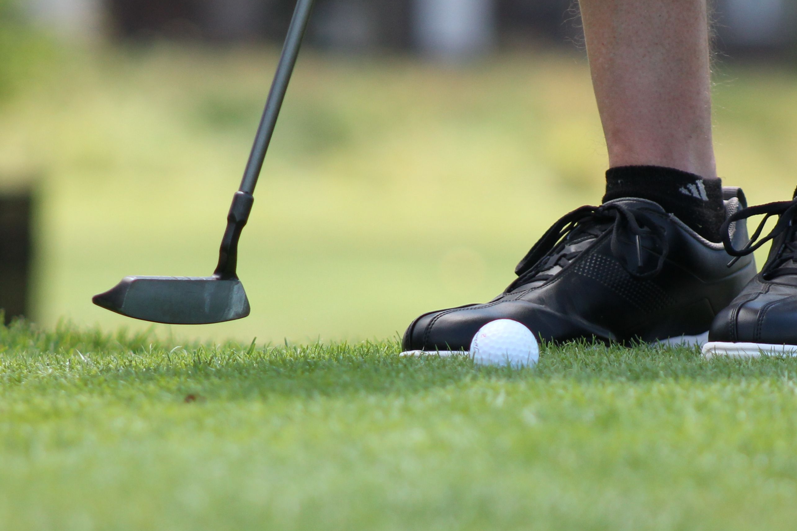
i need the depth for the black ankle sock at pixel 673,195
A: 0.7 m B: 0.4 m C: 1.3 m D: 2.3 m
C
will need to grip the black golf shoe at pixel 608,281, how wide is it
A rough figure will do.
0.1 m.
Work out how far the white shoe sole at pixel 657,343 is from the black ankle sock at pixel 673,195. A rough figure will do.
0.1 m.
